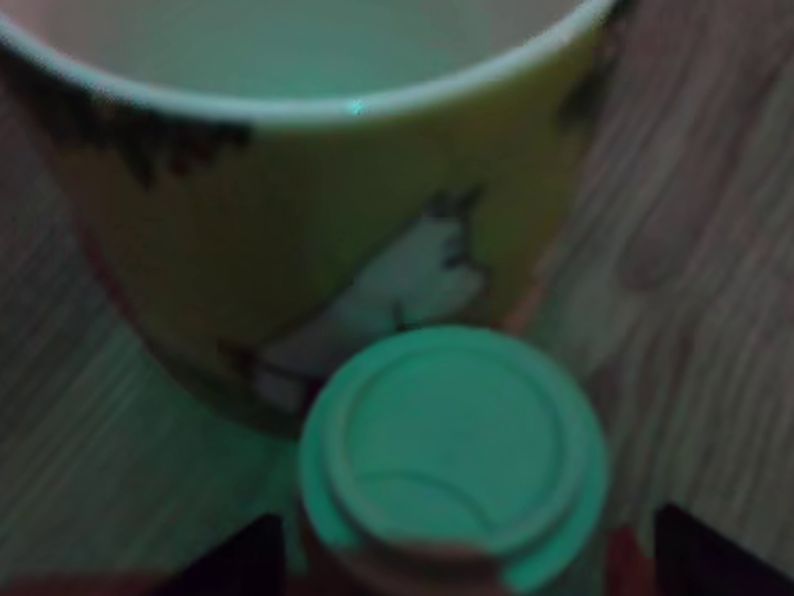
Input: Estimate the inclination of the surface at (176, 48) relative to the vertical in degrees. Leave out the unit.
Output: 17
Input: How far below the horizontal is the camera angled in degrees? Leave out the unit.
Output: 55
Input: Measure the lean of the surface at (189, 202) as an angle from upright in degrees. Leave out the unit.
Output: 3
